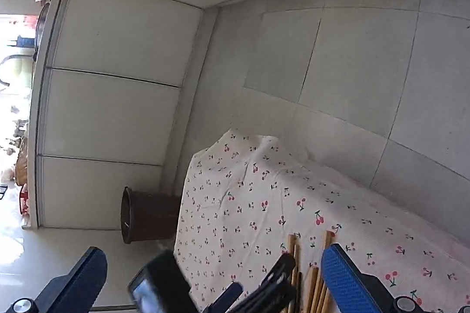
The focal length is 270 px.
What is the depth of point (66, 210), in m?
1.218
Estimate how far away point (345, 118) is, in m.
0.556
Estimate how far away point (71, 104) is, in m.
1.030
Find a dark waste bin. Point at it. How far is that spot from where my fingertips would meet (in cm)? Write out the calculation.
Where the fingertips would meet: pixel (217, 248), depth ≈ 12.9 cm
Dark waste bin: pixel (148, 216), depth ≈ 112.2 cm
Forward = object depth - fingertip depth = 112.2 - 12.9 = 99.3 cm
Right of the fingertips ≈ -28.8 cm
Down from the fingertips ≈ 14.3 cm
Distance = √(forward² + right² + down²) = √(99.3² + (-28.8)² + 14.3²) = 104.4 cm
